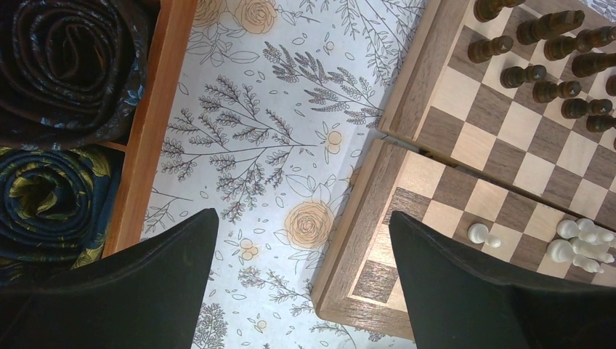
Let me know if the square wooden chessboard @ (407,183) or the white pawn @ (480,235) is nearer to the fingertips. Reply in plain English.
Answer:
Should be the square wooden chessboard.
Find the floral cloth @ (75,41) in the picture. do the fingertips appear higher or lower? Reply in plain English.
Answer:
The fingertips are lower in the picture.
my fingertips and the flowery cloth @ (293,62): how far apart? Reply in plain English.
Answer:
Looks like 12.9 cm.
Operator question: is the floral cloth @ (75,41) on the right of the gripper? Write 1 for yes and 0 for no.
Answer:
0
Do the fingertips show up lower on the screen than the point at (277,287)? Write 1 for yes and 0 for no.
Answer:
0.
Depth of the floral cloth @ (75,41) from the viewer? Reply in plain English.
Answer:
I'd estimate 17.4 cm.
